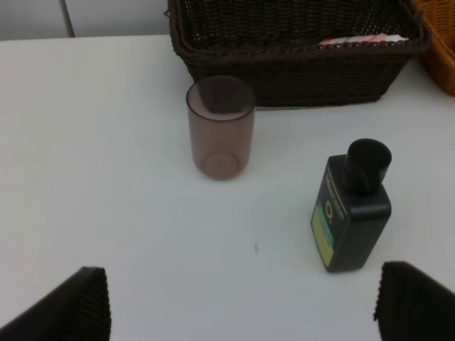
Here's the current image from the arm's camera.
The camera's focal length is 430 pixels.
[request] Determine whether the cup located at (x=220, y=128) is wider than 3 inches.
[reply] no
[request] How far does the cup located at (x=220, y=128) extend at its longest, in inches? No need to be exact. Just the number.
[reply] 4
[request] From the camera, how far is the pump bottle located at (x=352, y=206), in inches? No need to be exact. Just the number.
[reply] 13
[request] how far away is the cup located at (x=220, y=128) from the camera in this shot
Give it in inches. No need to be exact. Just the number.
[reply] 16
